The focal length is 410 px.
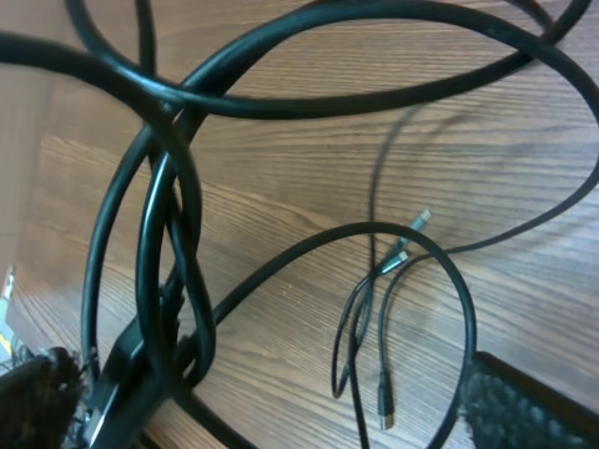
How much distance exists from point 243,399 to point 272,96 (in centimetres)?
35.7

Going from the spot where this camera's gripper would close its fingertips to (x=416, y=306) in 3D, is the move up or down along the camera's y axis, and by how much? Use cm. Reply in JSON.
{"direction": "down", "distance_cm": 3.9}

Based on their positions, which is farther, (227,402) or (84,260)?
(84,260)

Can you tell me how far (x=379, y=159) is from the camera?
0.398 metres

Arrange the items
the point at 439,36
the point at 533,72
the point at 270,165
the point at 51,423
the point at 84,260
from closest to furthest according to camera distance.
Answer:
the point at 51,423 → the point at 533,72 → the point at 439,36 → the point at 270,165 → the point at 84,260

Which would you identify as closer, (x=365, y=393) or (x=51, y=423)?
(x=51, y=423)

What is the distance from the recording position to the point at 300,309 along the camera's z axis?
1.428 ft

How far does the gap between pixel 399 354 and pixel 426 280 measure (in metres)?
0.073

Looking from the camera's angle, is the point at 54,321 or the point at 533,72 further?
the point at 54,321

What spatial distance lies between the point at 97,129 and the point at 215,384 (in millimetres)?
493

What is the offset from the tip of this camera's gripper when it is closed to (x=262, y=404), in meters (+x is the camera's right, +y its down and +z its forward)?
(-0.036, 0.168, 0.357)

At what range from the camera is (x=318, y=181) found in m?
0.435

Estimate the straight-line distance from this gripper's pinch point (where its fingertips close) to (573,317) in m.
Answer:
0.296

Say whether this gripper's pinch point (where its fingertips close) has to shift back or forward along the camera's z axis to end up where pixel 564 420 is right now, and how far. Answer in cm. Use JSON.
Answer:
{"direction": "back", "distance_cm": 2.8}

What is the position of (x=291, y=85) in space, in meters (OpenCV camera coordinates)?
(-0.010, -0.161, 0.467)

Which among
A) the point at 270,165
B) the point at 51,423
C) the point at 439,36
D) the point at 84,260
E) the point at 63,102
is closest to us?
the point at 51,423

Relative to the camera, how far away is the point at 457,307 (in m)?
0.349

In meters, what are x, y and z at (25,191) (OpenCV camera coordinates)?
(-0.609, -0.074, 0.859)

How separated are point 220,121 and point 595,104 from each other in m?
0.392

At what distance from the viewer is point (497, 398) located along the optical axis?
8.3cm

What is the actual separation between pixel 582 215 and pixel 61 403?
13.58 inches

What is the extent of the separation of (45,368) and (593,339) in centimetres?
34.4

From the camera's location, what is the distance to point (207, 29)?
555 mm

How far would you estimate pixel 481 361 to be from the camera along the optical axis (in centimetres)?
9.1

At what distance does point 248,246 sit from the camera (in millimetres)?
482

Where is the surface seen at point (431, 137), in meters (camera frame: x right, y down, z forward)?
(0.119, -0.079, 0.373)

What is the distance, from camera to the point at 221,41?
21.19 inches
